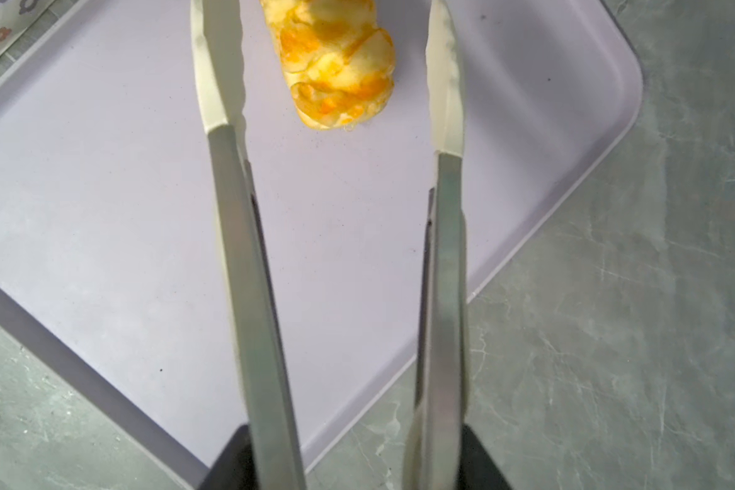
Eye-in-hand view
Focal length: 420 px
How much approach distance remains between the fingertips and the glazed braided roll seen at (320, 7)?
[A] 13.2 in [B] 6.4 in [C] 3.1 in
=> B
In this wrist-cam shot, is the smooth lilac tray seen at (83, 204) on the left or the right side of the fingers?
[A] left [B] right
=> A
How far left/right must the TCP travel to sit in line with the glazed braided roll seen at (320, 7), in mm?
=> Left 12 mm.
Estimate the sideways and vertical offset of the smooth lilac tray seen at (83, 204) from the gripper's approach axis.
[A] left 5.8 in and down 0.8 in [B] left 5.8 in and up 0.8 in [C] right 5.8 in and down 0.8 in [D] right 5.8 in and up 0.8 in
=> A
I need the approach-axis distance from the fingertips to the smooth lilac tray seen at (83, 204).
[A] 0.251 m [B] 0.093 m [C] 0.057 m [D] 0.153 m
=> D
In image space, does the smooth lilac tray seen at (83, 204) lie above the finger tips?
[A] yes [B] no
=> A
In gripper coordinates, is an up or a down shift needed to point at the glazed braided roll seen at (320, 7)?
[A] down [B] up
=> B
